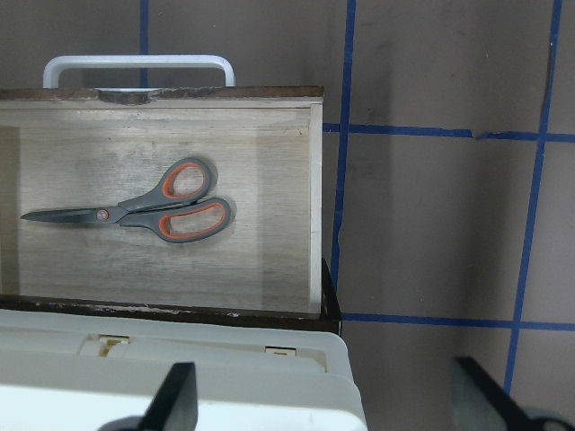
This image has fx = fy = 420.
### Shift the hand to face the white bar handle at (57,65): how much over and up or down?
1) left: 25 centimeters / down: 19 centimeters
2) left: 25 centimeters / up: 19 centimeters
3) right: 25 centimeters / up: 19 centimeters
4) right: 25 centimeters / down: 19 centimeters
2) left: 25 centimeters / up: 19 centimeters

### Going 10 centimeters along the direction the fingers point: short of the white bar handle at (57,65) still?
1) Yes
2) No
1) Yes

